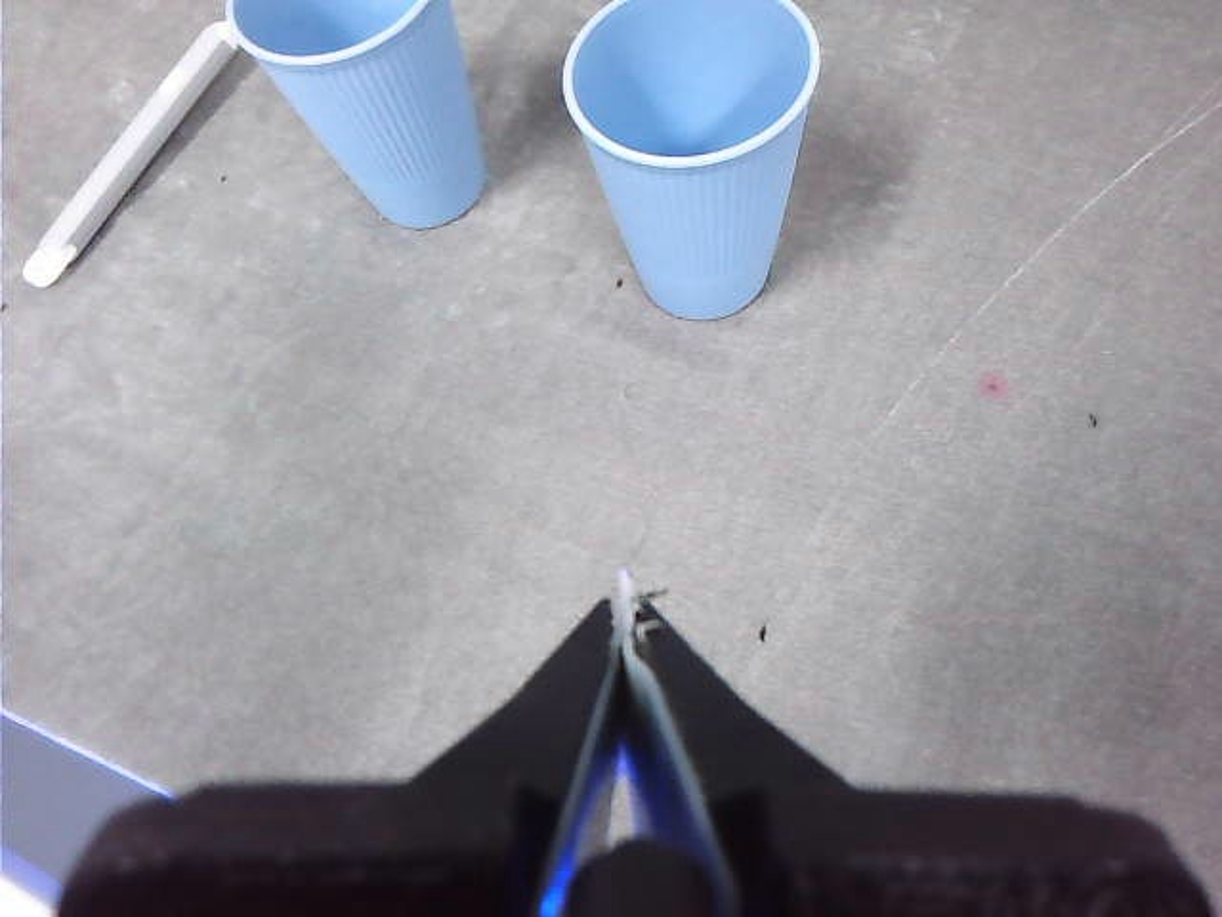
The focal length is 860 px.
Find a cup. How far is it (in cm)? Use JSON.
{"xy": [684, 90], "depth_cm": 31.9}
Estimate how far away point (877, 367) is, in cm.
34.6
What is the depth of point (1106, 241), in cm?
35.5
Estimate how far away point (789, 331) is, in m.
0.357
